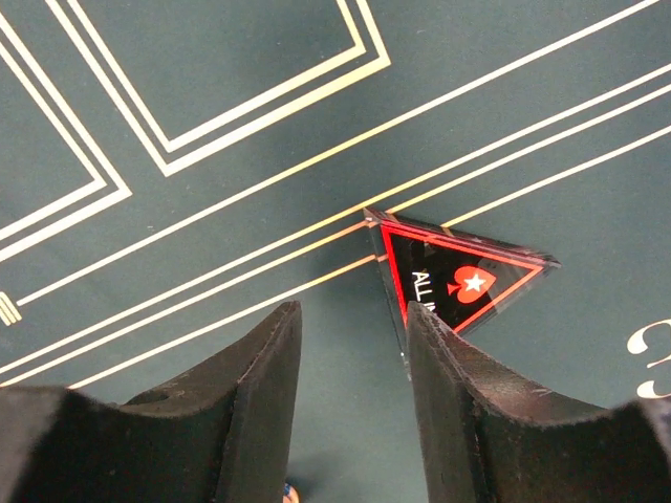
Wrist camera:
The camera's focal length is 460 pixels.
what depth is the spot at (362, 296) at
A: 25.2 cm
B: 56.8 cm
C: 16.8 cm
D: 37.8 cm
C
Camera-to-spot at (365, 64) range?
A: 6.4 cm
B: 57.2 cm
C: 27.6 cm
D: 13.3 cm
D
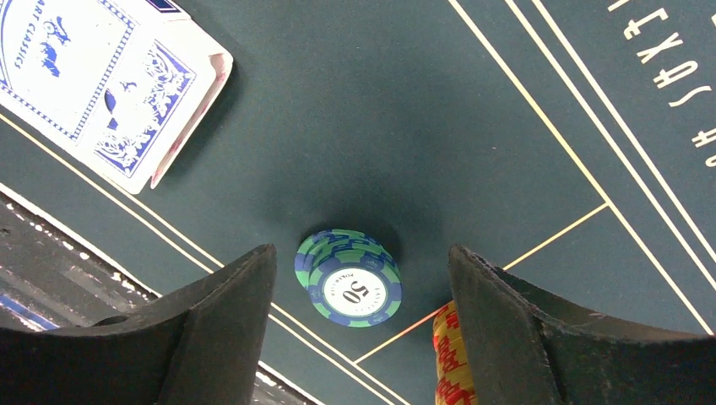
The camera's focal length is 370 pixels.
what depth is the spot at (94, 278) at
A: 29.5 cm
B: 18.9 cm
B
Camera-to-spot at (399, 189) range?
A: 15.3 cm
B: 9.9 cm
A
